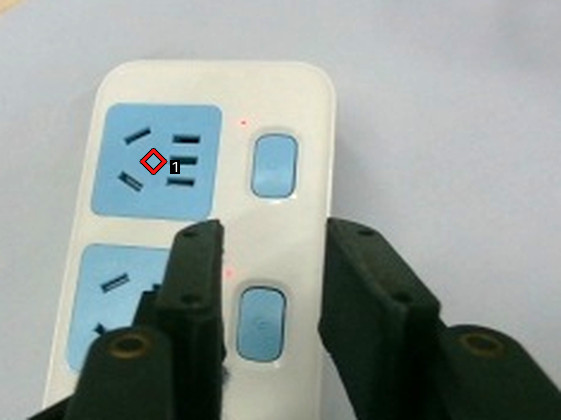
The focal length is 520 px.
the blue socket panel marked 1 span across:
1.3 in
